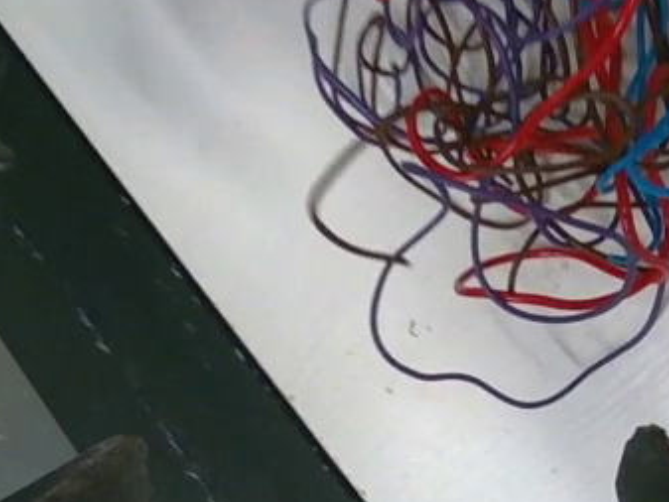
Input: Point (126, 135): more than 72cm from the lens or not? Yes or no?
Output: no
